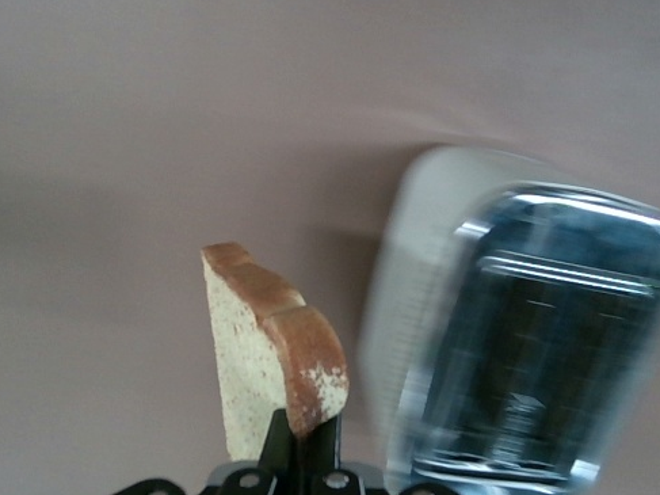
Query: What is the true 3D distance from point (584,232) to point (44,263)?
A) 437 mm
B) 701 mm
Result: A)
Query: Would you say the slice located at (267,349) is behind point (538,339), depth-wise, from the camera's view?
A) Yes
B) No
Result: B)
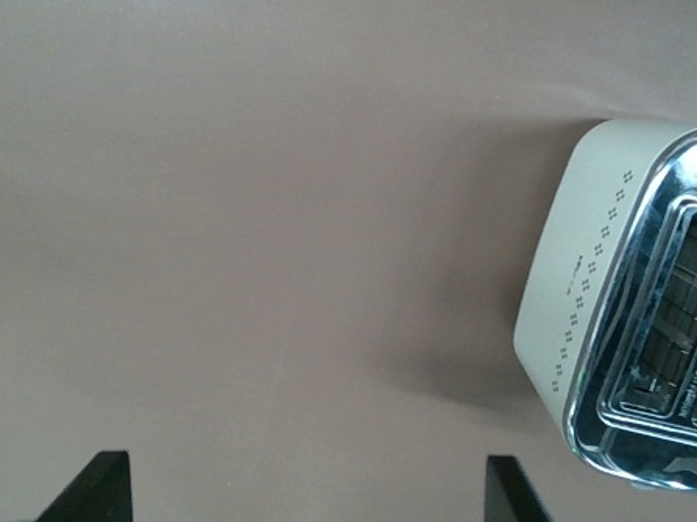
Query: What is the true 3D distance from the toaster located at (694,312) to point (175,410)?
A) 475 mm
B) 946 mm
C) 1884 mm
Result: A)
Query: Would you say point (245,348) is behind the toaster located at (694,312), depth-wise, from the camera's view?
A) Yes
B) No
Result: A)
